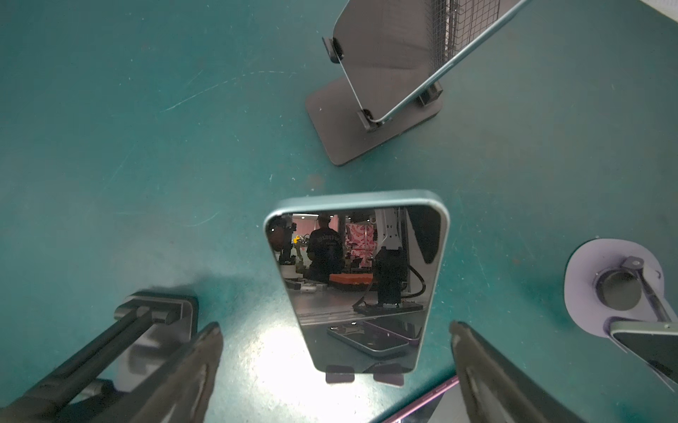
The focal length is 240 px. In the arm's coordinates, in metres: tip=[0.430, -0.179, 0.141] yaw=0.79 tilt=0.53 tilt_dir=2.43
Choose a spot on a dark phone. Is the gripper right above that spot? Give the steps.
Dark phone: at (356, 278)
Going straight down, the gripper lands at: (334, 313)
Offset right in the image ≈ 0.011 m
Offset up in the image ≈ 0.020 m
Image right, in the arm's axes = (cos(yaw), sin(yaw)) = (cos(0.79), sin(0.79)) = (0.704, 0.710)
Image up, in the arm's axes = (-sin(yaw), cos(yaw)) = (-0.710, 0.704)
Move = offset right × image right + offset up × image up = 0.011 × (0.704, 0.710) + 0.020 × (-0.710, 0.704) = (-0.006, 0.022) m
Goal = tip + move = (0.430, -0.179) + (-0.006, 0.022) = (0.424, -0.157) m
Length of the move = √((-0.006)² + 0.022²) = 0.023 m
Lined up (within 0.02 m)? 0.023 ≥ 0.02, so no
